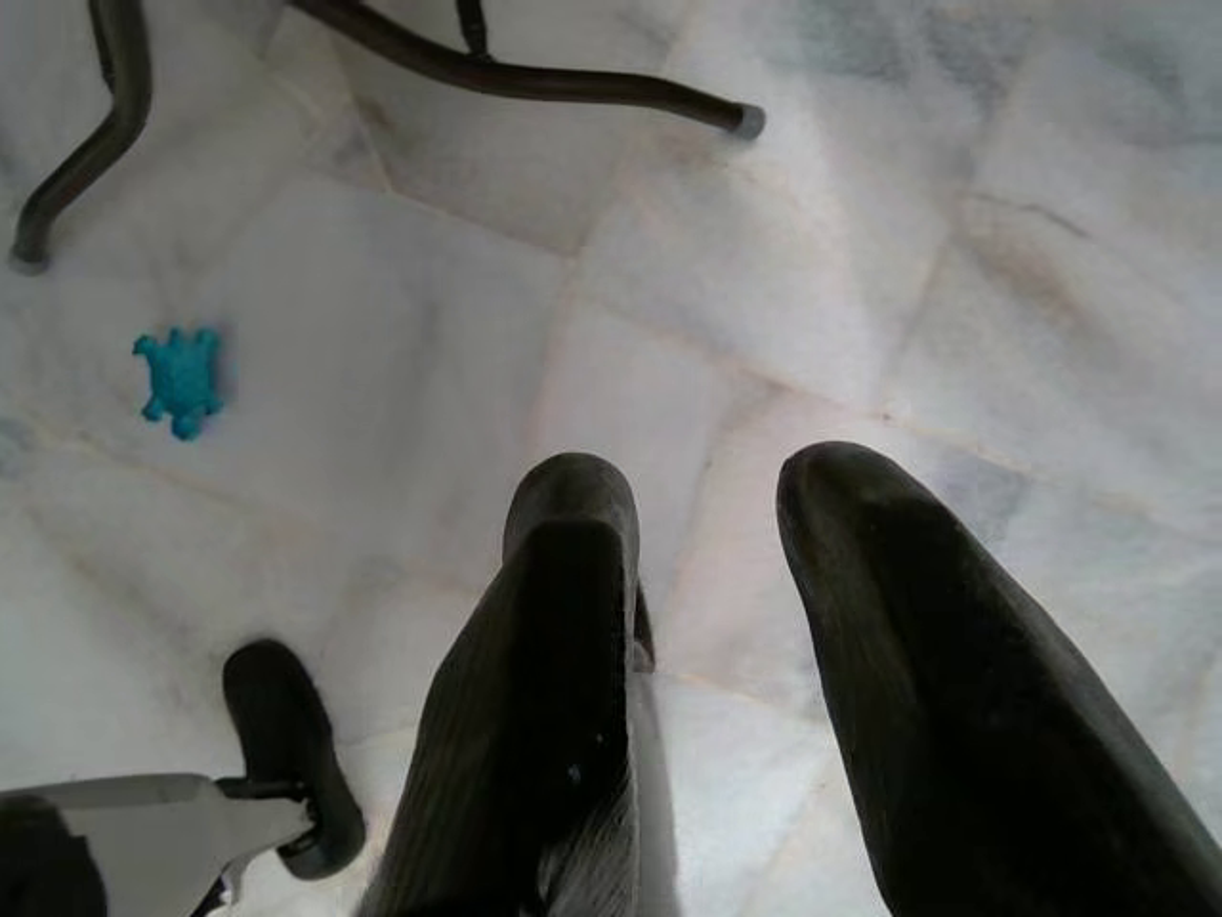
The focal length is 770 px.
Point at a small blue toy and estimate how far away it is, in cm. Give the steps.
Location: (180, 381)
Edge pixels: (177, 327), (177, 438)
Apparent span = 438 - 327 = 111 px
Actual span ~ 9.2 cm
Distance = focal length * actual span / apparent span = 770 * 9.2 / 111 = 63.8 cm
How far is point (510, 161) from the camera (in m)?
0.651
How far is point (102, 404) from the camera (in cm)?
65.6
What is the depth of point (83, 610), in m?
0.653
